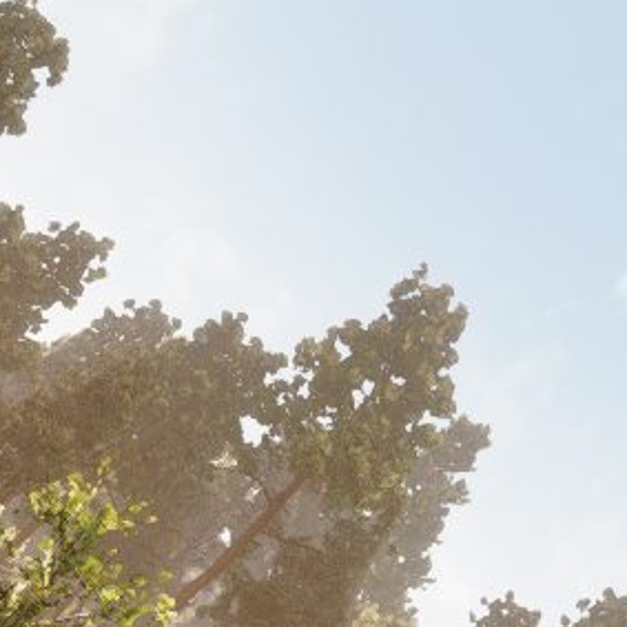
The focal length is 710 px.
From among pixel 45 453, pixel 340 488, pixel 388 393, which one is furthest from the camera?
pixel 388 393

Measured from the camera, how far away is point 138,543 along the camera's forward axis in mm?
66835

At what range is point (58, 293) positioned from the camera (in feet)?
214

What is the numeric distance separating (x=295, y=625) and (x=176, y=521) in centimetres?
1543

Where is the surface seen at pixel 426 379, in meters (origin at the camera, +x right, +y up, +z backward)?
(11.00, -6.60, -65.89)

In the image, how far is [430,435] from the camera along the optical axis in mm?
65220

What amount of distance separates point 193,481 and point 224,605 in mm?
13354

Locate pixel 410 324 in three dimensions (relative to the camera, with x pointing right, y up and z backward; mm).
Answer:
(10169, -1509, -70574)

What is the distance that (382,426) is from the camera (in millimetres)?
62324

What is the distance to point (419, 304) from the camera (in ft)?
239

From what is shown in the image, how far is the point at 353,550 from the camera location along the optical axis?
64280 mm

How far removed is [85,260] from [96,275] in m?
2.12

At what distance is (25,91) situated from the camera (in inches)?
2141

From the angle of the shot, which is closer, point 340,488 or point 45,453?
point 45,453

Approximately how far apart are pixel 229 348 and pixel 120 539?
65.2 feet

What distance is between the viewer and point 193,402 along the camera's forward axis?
2789 inches

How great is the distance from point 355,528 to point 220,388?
59.2ft

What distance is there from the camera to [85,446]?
56702 mm

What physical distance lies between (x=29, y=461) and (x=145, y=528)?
15.9 m

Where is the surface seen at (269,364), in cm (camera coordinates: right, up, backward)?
(-359, -547, -7070)

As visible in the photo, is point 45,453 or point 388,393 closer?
point 45,453

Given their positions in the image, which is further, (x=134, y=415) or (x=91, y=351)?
(x=91, y=351)

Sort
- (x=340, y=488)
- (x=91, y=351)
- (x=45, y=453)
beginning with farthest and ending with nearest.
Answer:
(x=91, y=351), (x=340, y=488), (x=45, y=453)
